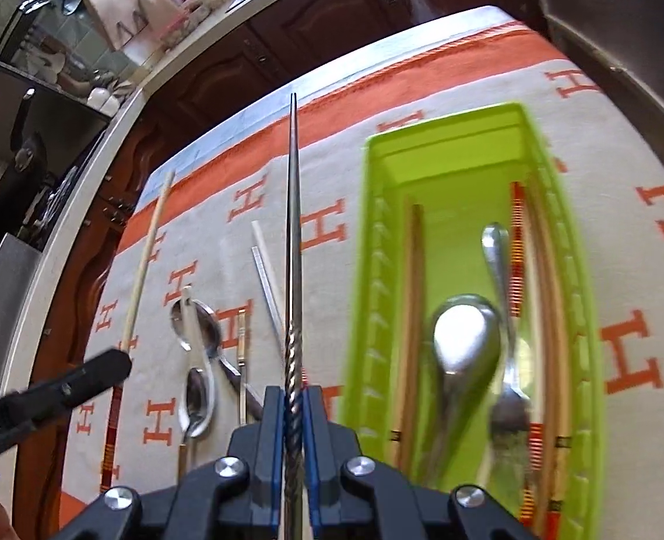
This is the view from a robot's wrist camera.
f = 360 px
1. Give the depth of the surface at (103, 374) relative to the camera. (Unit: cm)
14.7
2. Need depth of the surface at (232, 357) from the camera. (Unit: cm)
26.8
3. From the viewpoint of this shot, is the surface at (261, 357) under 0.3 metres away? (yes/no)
yes
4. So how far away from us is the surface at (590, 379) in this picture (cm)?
11.4
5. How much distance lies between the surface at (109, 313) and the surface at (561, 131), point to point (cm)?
55.8
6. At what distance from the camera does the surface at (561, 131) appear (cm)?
21.8
